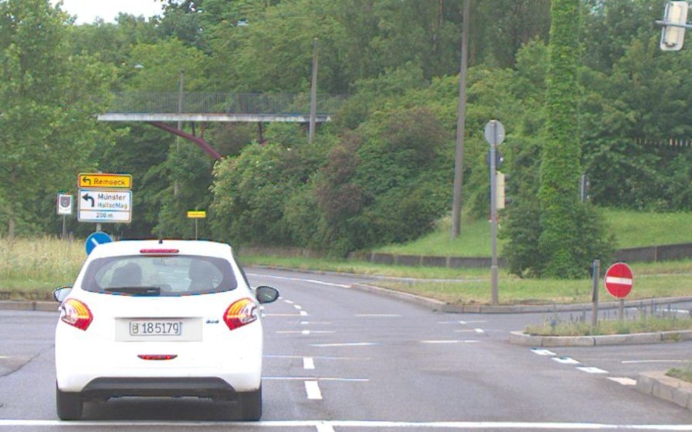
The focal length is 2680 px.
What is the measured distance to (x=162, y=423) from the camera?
2136cm

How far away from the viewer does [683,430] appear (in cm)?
2143

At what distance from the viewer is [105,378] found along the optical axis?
67.2 ft

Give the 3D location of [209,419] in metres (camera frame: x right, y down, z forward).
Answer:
(-1.10, 1.63, 21.62)

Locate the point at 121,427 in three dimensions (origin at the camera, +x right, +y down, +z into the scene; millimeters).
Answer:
(-1736, 1633, 20722)

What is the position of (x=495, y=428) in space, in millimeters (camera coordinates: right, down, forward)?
(1178, 1666, 21211)

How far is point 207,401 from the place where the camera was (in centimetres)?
2129

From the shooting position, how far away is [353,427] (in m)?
20.9

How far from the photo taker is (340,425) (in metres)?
21.3

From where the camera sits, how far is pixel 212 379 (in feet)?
67.1

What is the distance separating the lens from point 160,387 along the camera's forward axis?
20524 millimetres

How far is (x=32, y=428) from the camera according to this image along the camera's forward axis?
2071 centimetres
